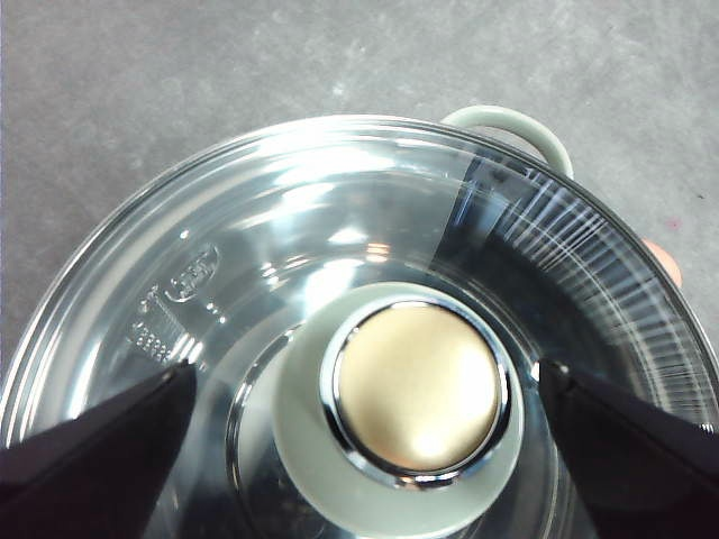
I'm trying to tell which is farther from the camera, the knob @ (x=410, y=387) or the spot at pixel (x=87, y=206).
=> The spot at pixel (x=87, y=206) is further.
